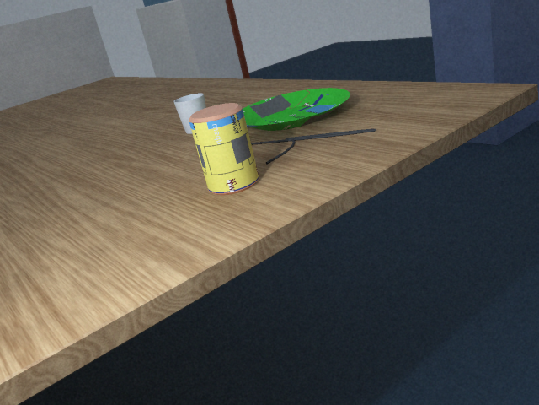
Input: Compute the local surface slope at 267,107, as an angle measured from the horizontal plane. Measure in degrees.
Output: 29 degrees
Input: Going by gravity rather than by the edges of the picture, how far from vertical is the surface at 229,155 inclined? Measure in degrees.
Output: 0 degrees
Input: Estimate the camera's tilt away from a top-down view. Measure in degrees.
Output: 67 degrees
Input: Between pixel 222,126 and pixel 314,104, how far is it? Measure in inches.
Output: 16.8 inches
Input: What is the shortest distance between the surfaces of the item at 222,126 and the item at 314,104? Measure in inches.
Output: 6.4 inches
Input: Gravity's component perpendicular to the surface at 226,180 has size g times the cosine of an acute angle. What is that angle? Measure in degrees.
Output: 90 degrees
